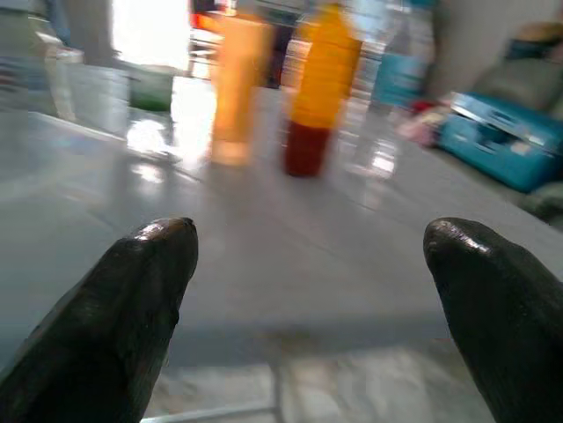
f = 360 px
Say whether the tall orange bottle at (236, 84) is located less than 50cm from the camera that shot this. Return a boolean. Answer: true
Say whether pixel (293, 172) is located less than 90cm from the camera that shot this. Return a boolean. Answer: true
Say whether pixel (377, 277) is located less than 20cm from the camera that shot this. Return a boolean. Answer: false
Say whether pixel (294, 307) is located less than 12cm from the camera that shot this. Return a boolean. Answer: false
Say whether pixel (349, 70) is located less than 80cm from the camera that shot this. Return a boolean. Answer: true
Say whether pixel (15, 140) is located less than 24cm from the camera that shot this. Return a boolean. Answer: false
